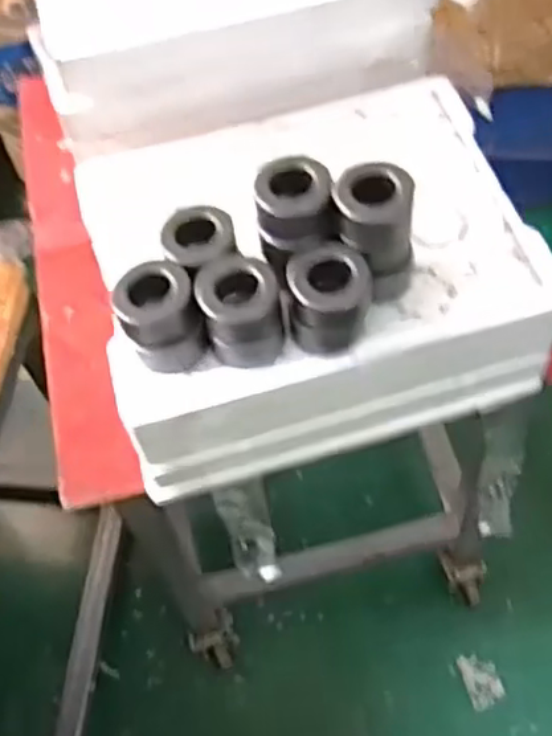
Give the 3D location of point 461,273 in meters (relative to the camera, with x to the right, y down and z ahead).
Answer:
(0.157, -0.080, 0.706)

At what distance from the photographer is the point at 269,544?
0.971m

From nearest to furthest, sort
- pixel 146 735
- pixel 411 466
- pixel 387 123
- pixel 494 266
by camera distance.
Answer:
pixel 494 266 → pixel 387 123 → pixel 146 735 → pixel 411 466

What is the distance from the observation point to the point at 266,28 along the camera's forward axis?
2.517 ft

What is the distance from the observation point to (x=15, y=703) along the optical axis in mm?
1274

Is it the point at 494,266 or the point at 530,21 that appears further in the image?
the point at 530,21

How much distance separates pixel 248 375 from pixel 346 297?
0.355 ft

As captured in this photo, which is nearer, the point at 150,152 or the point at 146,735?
the point at 150,152

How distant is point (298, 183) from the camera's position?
2.065 ft

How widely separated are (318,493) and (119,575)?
0.360 metres

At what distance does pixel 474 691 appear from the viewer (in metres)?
1.335

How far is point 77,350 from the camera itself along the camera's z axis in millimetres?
884

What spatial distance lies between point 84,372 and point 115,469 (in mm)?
115

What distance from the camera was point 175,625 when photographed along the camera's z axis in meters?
1.394

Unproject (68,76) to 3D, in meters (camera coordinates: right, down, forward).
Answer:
(-0.193, -0.271, 0.762)

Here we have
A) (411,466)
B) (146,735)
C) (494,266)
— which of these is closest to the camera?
(494,266)

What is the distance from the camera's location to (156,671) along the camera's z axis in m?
1.374

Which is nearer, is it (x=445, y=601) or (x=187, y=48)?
(x=187, y=48)

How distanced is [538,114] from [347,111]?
2.710 ft

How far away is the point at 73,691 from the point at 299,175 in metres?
1.007

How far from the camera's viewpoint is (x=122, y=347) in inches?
27.18

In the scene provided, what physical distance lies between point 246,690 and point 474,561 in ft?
1.340

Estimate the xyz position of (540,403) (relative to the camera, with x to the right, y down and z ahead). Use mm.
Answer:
(478, 62, 1528)
